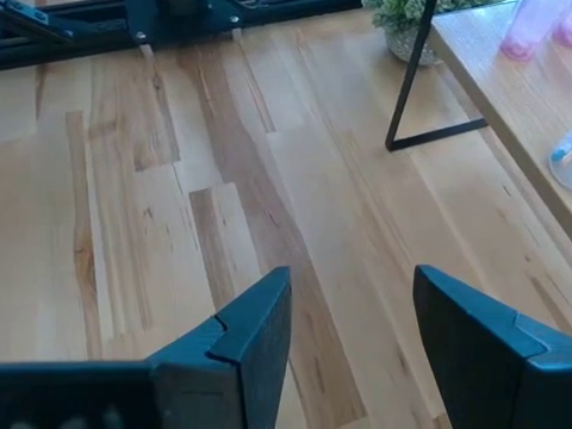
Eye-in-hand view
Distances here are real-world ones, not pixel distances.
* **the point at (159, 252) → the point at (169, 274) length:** 2.4 cm
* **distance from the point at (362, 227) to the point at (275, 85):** 19.7 cm
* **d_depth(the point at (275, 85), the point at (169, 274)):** 10.4 cm
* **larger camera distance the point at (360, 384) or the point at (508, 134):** the point at (360, 384)
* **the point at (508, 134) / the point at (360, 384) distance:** 20.5 cm
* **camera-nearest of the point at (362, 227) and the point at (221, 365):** the point at (221, 365)
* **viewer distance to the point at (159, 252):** 34.5 cm
